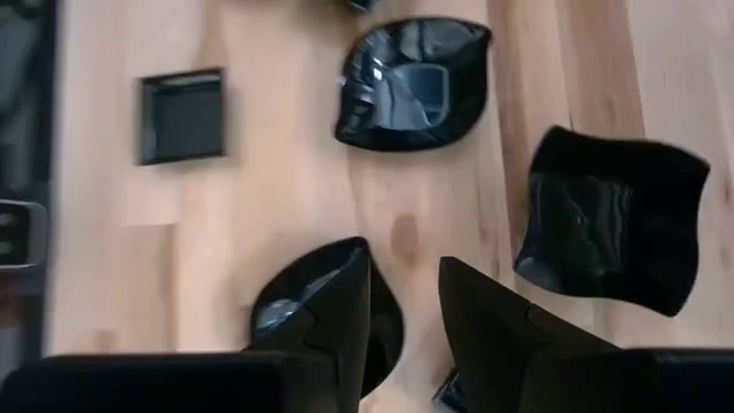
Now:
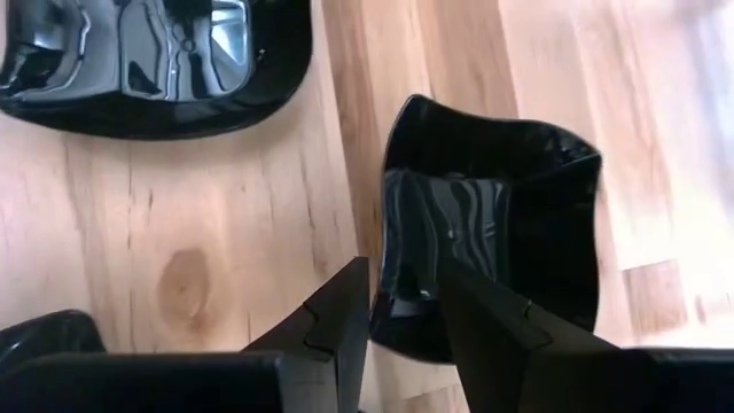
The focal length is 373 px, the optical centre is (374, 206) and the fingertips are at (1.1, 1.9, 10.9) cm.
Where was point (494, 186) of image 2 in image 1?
[620, 187]
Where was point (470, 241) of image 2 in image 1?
[596, 227]
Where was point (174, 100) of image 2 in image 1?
[406, 130]
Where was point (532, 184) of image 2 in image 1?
[649, 187]
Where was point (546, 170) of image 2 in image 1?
[660, 177]
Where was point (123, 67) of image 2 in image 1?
[382, 113]
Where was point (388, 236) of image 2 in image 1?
[530, 220]
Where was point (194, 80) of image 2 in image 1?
[417, 119]
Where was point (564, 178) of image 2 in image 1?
[674, 184]
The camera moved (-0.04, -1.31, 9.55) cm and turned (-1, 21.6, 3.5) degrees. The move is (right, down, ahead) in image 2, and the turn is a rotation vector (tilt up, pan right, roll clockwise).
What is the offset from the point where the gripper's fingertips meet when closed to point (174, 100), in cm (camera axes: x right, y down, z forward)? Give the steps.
In image 1: (406, 130)
Lens distortion: small
With the camera's turn undone = (406, 130) rotated by (1, -21.6, -3.5) degrees = (257, 122)
Parallax in x = 257 - 174 = 83 px
Pixels from centre = 257 - 374 = -117 px
Depth = (focal length · move right - pixels from centre · move ahead) / parallax = (373 · (-0.04) - (-117) · 9.55) / 83 = (-14.92 - (-1117.35)) / 83 = 1102.43 / 83 = 13.3 cm
Right of the camera = (x - centre x) · depth / focal length = (174 - 374) · 13.3 / 373 = -7.1 cm
Down from the camera = (y - centre y) · depth / focal length = (100 - 206) · 13.3 / 373 = -3.8 cm
Offset = (right, down, depth) - fingertips = (-7.1, -3.8, 13.3) - (1.1, 1.9, 10.9) = (-8.2, -5.7, 2.4) cm
If I closed now, would that point be between the fingertips? no
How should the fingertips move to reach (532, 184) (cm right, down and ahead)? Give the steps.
In image 1: (649, 187)
Lens distortion: small
With the camera's turn undone = (649, 187) rotated by (1, -21.6, -3.5) degrees = (471, 174)
Parallax in x = 471 - 532 = -61 px
Pixels from centre = 471 - 374 = 97 px
Depth = (focal length · move right - pixels from centre · move ahead) / parallax = (373 · (-0.04) - 97 · 9.55) / (-61) = (-14.92 - 926.35) / (-61) = -941.27 / (-61) = 15.4 cm
Right of the camera = (x - centre x) · depth / focal length = (532 - 374) · 15.4 / 373 = 6.5 cm
Down from the camera = (y - centre y) · depth / focal length = (184 - 206) · 15.4 / 373 = -0.9 cm
Offset = (right, down, depth) - fingertips = (6.5, -0.9, 15.4) - (1.1, 1.9, 10.9) = (5.4, -2.8, 4.5) cm
If I closed now, would that point be between the fingertips? no
